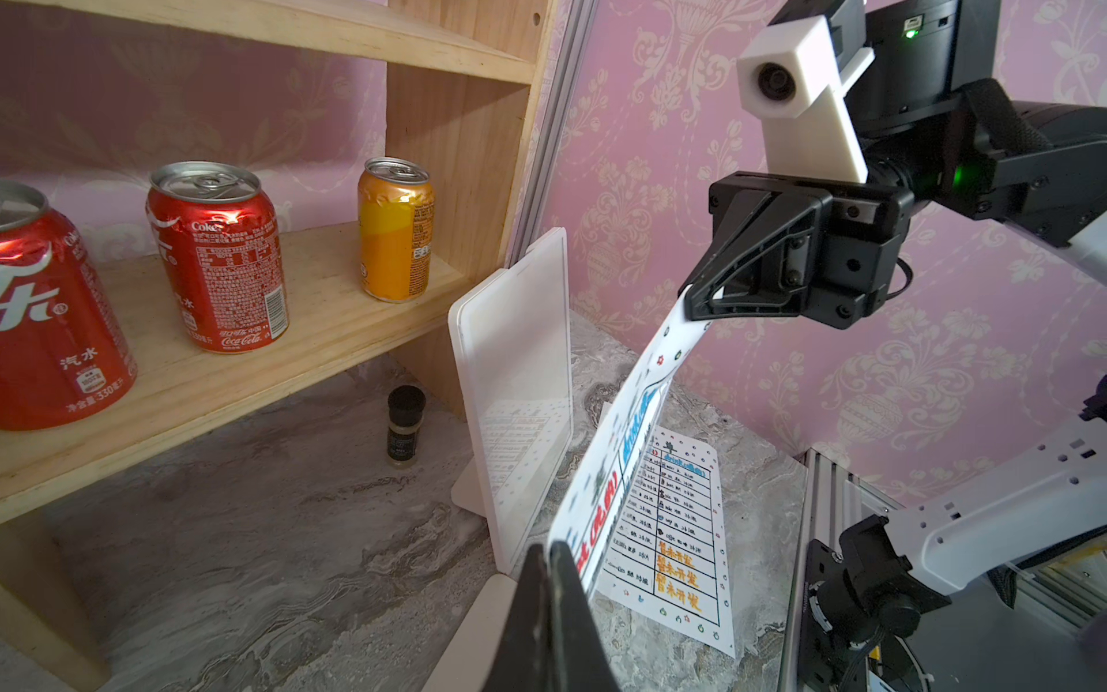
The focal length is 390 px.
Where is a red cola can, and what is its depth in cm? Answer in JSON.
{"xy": [209, 207], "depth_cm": 22.9}
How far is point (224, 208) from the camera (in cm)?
23.4
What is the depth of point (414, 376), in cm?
61.5
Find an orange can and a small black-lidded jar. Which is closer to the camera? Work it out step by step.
Orange can: pixel (394, 185), depth: about 32.2 cm
Small black-lidded jar: pixel (405, 399), depth: about 44.7 cm
Comparison: 32.2 < 44.7
Answer: orange can
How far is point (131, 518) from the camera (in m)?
0.380
